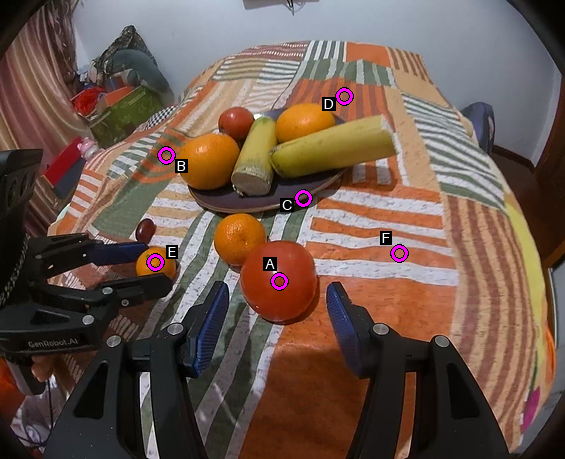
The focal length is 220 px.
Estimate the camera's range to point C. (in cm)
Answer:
Around 17.2cm.
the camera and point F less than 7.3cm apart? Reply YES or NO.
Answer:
NO.
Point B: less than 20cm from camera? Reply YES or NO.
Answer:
NO.
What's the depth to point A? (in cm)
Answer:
Around 10.9cm.
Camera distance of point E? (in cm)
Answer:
Around 14.8cm.
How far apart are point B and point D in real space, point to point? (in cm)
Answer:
Around 31.4cm.
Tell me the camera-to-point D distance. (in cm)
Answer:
Around 30.2cm.
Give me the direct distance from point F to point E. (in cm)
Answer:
Around 17.7cm.
